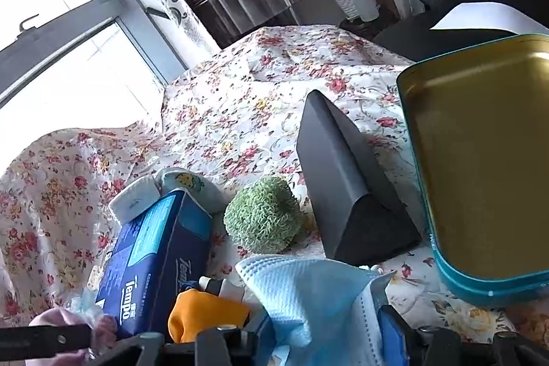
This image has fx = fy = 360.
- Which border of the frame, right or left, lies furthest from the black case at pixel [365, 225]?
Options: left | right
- left
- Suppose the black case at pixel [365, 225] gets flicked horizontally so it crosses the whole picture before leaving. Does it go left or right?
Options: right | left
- left
